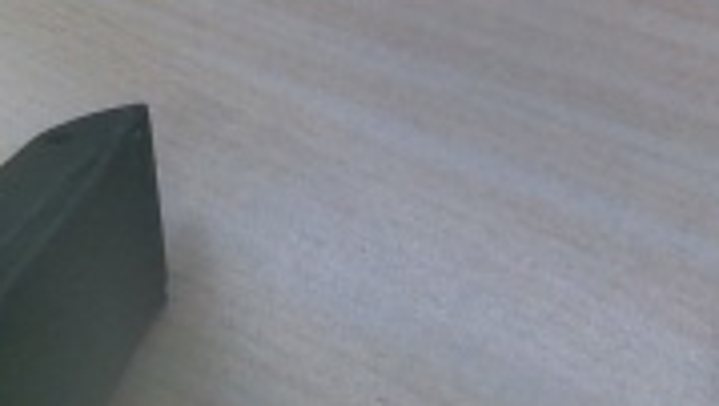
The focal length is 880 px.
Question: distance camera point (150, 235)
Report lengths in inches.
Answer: about 3.8 in

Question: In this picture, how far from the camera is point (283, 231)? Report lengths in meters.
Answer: about 0.110 m

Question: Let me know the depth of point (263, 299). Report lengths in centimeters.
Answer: about 10.7 cm

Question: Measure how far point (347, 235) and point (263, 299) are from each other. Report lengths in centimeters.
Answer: about 1.3 cm

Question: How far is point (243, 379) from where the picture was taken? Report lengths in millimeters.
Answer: about 104 mm

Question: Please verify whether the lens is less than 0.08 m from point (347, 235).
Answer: no

